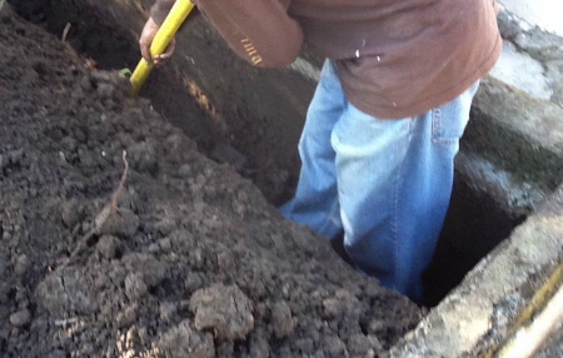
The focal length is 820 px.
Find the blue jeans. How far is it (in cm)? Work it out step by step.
Location: (377, 180)
Edge pixels: (329, 60), (409, 296)
Span in the image = √((409 - 329)² + (296 - 60)²) = 249 px
Real span ≈ 73.4 cm
Depth = focal length · real span / span in the image = 820 · 73.4 / 249 = 241.7 cm
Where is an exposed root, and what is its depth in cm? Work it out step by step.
Location: (100, 217)
Edge pixels: (65, 265), (126, 153)
Span in the image = √((126 - 65)² + (265 - 153)²) = 128 px
Real span ≈ 33.4 cm
Depth = focal length · real span / span in the image = 820 · 33.4 / 128 = 214.0 cm
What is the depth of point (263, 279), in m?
2.117
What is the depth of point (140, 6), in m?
3.212
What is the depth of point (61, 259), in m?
2.112
